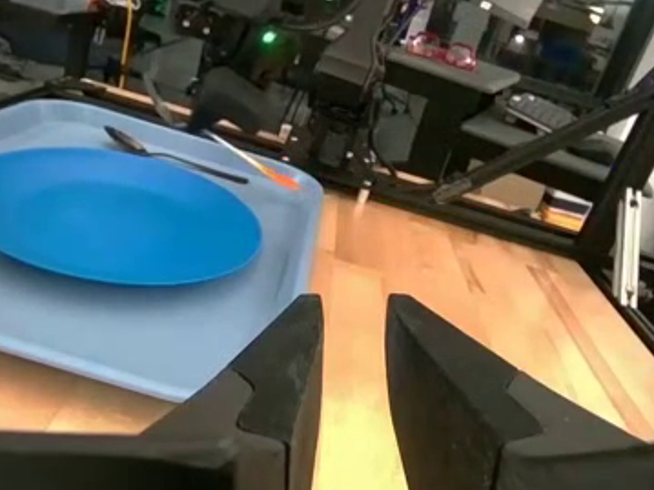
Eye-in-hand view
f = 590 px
Checking: how far is the spot at column 571, row 170 from my camera right now?
1088 millimetres
Please estimate how far the spot at column 552, row 357 lies from the spot at column 638, row 44.
3786 millimetres
For the spot at column 638, row 44 and the spot at column 408, row 168, which is farther from the camera?
The spot at column 638, row 44
